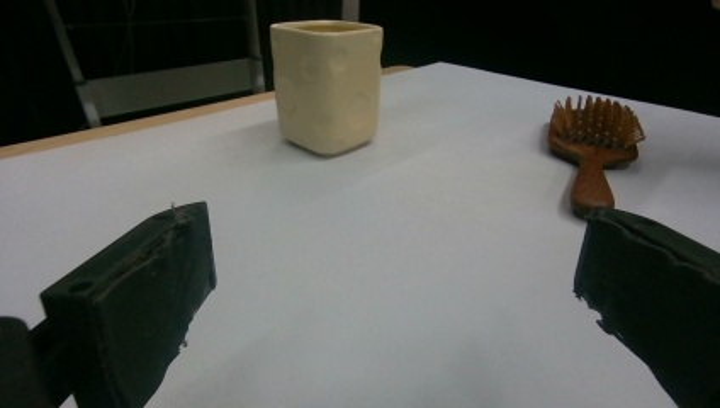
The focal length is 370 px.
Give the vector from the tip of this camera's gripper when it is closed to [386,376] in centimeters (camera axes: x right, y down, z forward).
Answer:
(0.2, 6.9, 5.1)

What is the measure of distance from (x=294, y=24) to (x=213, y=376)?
300 mm

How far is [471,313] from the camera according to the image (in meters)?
0.197

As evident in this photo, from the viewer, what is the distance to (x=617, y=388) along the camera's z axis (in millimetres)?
163

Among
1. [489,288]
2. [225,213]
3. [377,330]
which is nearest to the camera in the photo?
[377,330]

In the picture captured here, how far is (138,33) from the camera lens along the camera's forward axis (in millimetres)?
1568

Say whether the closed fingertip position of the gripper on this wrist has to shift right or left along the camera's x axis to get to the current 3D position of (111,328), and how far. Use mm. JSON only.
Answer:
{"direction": "left", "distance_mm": 48}

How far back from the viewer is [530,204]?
0.292m

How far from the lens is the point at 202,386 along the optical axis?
0.514 ft

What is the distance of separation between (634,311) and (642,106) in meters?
0.599

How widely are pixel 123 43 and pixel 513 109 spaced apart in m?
1.698

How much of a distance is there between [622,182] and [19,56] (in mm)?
1809

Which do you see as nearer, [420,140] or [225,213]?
[225,213]

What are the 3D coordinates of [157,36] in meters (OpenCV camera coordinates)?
(-0.901, -0.745, 1.624)

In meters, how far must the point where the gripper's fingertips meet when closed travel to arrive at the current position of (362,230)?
0.145

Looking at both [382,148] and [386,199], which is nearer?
[386,199]

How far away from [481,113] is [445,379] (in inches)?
15.50

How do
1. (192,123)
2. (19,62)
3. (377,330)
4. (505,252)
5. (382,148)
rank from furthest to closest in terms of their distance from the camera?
(19,62) > (192,123) > (382,148) > (505,252) > (377,330)

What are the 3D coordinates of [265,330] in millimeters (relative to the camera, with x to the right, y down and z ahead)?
(-47, 63, 183)

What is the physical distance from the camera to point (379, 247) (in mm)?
241

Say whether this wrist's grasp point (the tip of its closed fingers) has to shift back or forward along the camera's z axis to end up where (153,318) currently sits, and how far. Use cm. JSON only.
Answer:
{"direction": "back", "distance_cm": 4.8}

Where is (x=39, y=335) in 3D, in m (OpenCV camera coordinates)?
(-0.048, 0.020, 0.055)

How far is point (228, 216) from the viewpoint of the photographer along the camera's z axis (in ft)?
0.872

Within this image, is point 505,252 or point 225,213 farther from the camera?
point 225,213

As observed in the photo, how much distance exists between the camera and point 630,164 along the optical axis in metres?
0.362

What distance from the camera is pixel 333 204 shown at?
0.283 meters

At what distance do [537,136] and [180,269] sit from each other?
1.405 ft
